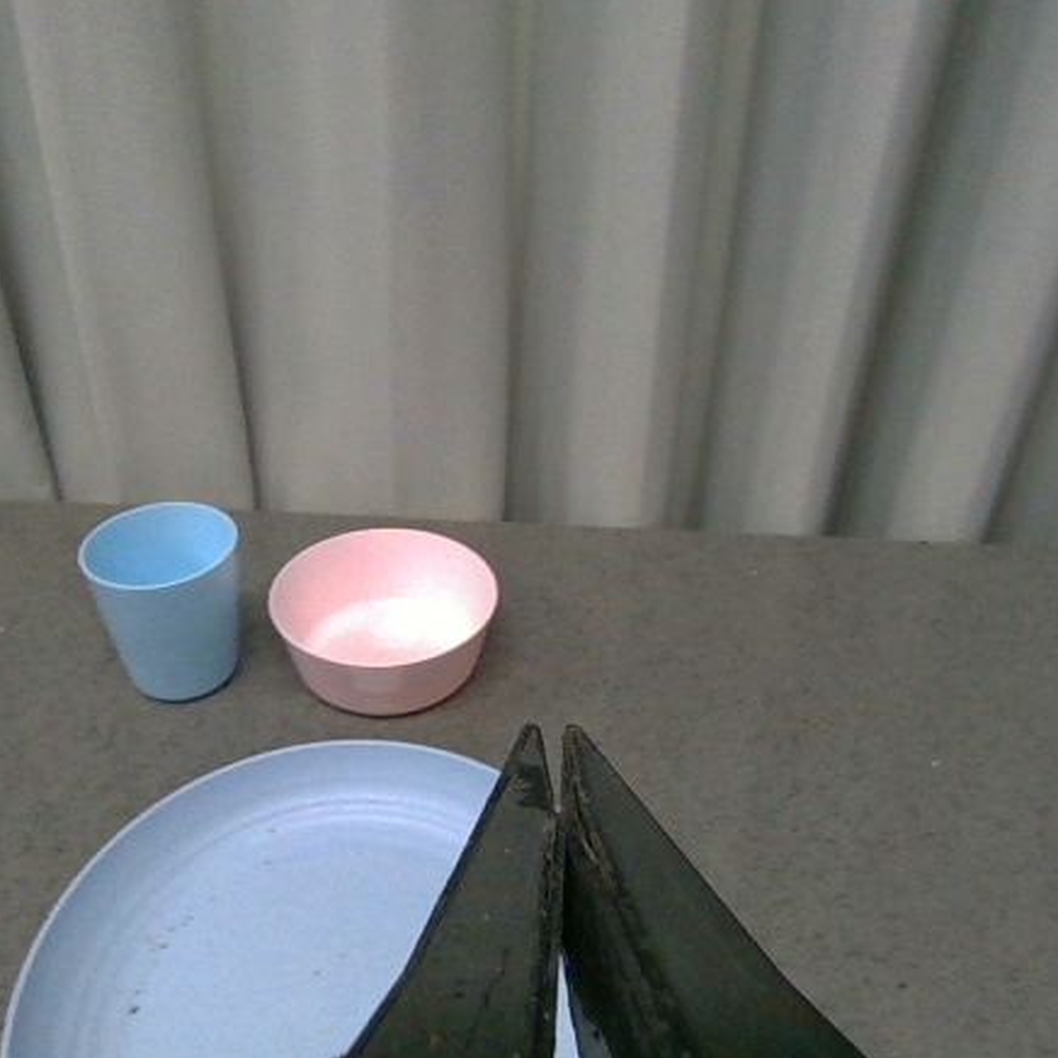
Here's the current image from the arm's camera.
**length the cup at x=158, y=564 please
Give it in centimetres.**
About 10.3 centimeters.

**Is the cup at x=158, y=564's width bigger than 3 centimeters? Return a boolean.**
True

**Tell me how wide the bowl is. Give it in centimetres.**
Close to 11.2 centimeters.

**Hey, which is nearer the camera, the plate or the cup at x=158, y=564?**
The nearer one is the plate.

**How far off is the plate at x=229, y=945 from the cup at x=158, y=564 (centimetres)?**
Somewhere around 21.3 centimeters.

